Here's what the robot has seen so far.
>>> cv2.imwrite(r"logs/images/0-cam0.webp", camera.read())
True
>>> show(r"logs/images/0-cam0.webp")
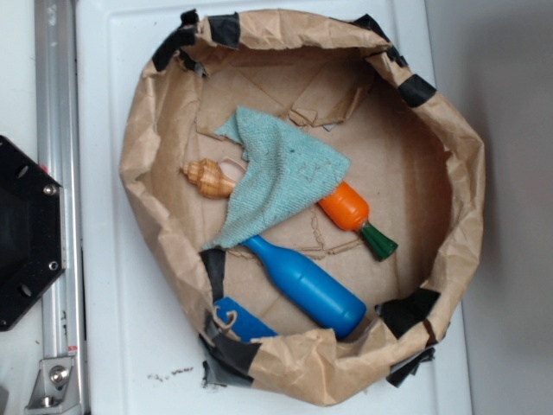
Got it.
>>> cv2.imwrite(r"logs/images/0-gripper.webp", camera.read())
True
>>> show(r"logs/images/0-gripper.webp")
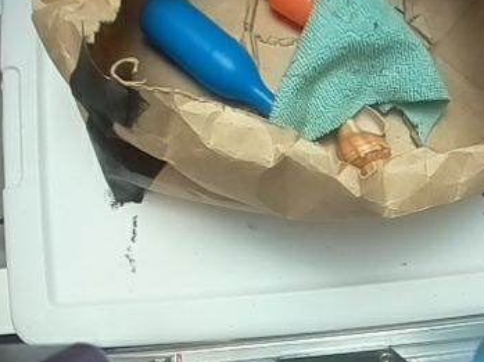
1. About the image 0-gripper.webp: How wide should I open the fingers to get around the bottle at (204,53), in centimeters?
3.5
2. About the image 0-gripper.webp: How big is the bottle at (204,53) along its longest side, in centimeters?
10.4
